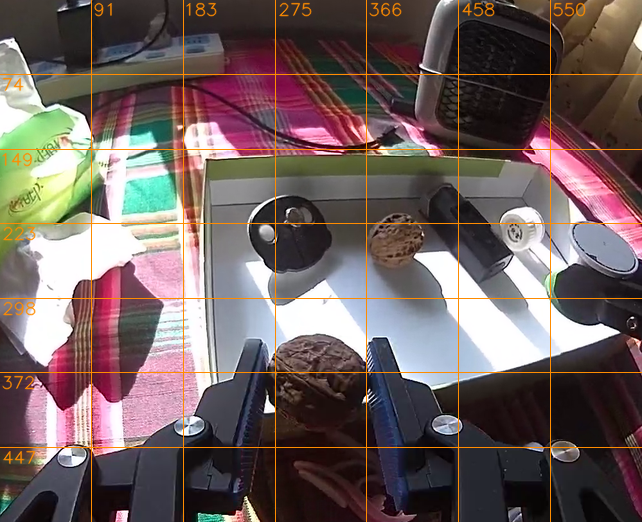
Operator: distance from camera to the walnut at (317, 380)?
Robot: 104 millimetres
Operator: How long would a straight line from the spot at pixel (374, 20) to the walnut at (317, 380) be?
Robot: 581 millimetres
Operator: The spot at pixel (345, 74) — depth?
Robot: 403 millimetres
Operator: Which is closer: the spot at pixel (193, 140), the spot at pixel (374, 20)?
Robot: the spot at pixel (193, 140)
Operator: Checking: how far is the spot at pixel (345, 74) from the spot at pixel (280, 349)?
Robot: 372 millimetres
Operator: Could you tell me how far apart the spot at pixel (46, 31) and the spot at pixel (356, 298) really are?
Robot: 545 millimetres
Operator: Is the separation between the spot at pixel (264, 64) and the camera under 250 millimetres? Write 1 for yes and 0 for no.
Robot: 0
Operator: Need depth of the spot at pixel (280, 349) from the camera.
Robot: 113 millimetres
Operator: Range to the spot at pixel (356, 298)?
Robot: 203 millimetres
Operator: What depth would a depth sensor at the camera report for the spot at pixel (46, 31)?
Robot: 379 millimetres
